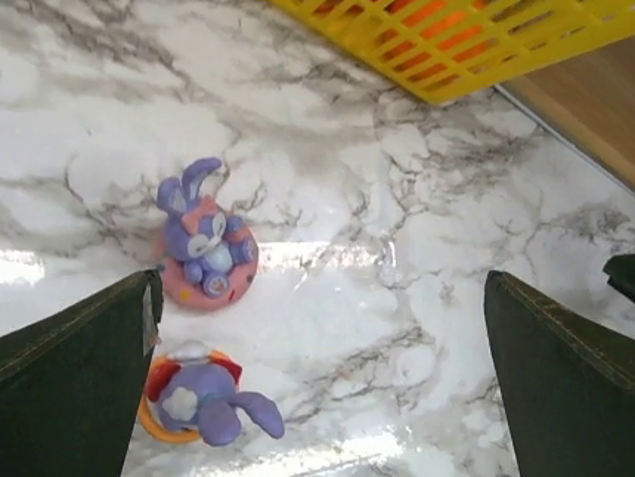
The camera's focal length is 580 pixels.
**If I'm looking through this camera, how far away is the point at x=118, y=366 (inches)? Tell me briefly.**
The depth is 5.0 in.

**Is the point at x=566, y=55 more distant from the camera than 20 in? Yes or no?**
no

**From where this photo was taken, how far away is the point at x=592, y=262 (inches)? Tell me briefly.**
20.5 in or so.

